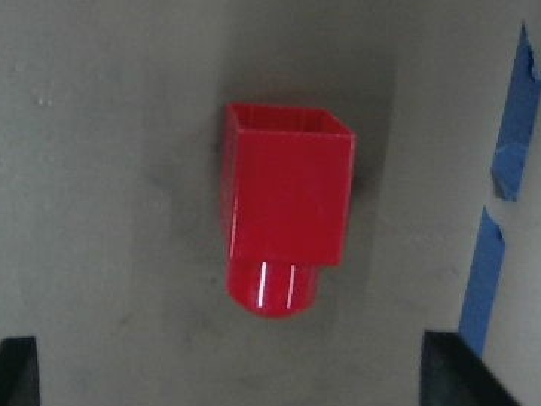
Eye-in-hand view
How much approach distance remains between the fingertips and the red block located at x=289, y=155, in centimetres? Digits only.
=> 2.3
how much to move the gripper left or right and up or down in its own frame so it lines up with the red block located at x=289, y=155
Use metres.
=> right: 0.017, up: 0.043
